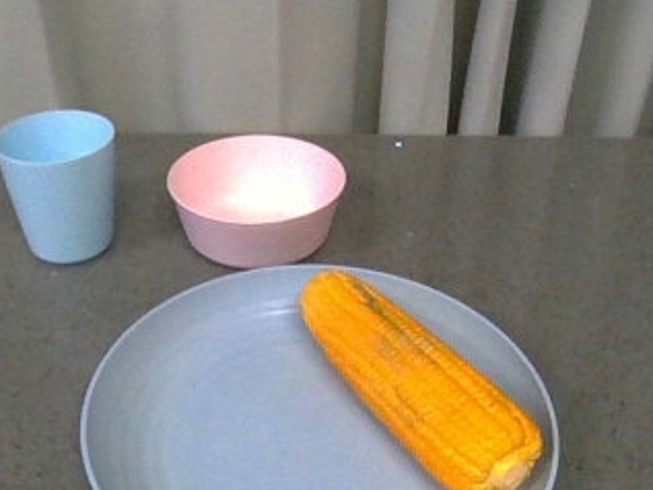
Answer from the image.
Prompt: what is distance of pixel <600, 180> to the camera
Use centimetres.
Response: Roughly 66.9 centimetres.

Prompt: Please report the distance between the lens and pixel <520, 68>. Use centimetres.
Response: The camera is 71.2 centimetres from pixel <520, 68>.

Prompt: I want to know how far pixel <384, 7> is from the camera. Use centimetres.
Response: 68.6 centimetres from the camera.

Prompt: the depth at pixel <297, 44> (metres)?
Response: Looks like 0.670 metres.

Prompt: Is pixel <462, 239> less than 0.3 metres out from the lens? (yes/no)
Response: no

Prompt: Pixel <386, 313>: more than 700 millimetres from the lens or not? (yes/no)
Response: no

